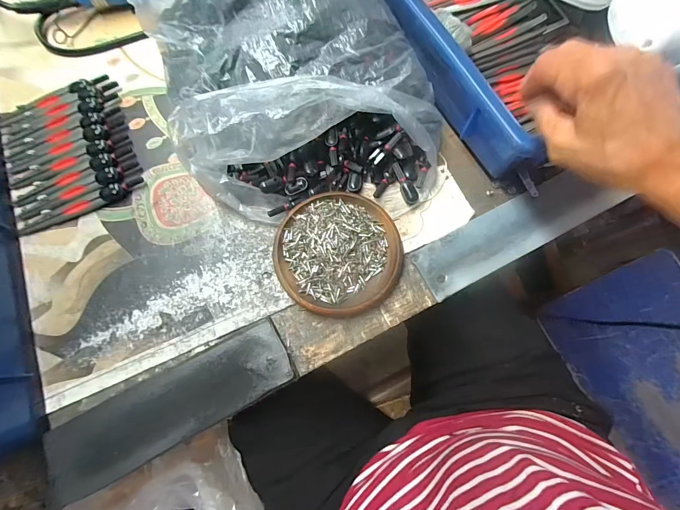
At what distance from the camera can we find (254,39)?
316 mm

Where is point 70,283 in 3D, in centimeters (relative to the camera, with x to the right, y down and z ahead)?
(-25.4, 2.7, 32.0)

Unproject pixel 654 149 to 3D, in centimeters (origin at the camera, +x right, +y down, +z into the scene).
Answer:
(17.0, -5.7, 18.4)

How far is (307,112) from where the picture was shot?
1.010ft

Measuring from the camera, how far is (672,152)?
0.183 meters

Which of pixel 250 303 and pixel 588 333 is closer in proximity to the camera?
pixel 250 303

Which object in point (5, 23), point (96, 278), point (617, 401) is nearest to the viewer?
point (96, 278)

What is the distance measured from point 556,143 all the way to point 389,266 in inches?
6.12

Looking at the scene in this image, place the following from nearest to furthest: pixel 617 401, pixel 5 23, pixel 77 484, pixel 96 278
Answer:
pixel 77 484
pixel 96 278
pixel 5 23
pixel 617 401

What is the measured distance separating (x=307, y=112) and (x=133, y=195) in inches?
7.72

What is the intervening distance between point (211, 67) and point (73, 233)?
0.212 meters

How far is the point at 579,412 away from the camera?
34.8cm

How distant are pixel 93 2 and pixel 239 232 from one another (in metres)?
0.323

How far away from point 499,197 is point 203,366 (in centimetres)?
31.8

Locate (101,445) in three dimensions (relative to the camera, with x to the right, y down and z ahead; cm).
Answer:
(-19.0, 15.3, 27.2)

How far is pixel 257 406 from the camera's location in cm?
36.9

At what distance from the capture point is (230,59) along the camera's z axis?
0.320m

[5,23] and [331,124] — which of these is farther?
[5,23]

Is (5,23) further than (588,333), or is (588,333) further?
(588,333)

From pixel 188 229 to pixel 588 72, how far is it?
0.334 meters

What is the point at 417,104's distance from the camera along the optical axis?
0.319 metres

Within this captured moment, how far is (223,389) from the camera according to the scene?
28.5 cm

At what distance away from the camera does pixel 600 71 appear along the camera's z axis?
0.186 meters
